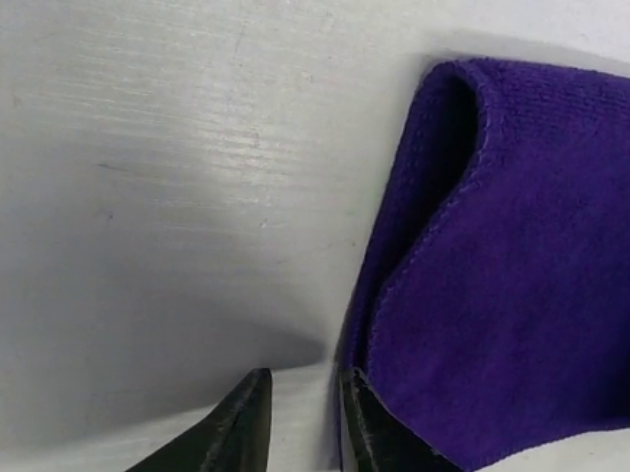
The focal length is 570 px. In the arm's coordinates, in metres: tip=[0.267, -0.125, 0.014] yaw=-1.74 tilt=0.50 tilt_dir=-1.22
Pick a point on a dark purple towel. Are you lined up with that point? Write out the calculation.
Dark purple towel: at (577, 272)
Going straight down, the gripper lands at: (297, 359)
Error right in the image ~ 0.093 m
Error up in the image ~ 0.007 m
Image right, in the arm's axes = (cos(yaw), sin(yaw)) = (cos(-1.74), sin(-1.74)) = (-0.168, -0.986)
Image up, in the arm's axes = (-sin(yaw), cos(yaw)) = (0.986, -0.168)
Move = error right * image right + error up * image up = 0.093 * (-0.168, -0.986) + 0.007 * (0.986, -0.168) = (-0.009, -0.093) m
New position = tip + move = (0.267, -0.125) + (-0.009, -0.093) = (0.258, -0.218) m
Length of the move = sqrt((-0.009)**2 + (-0.093)**2) = 0.093 m
Lined up (within 0.02 m)? 0.093 >= 0.02, so no
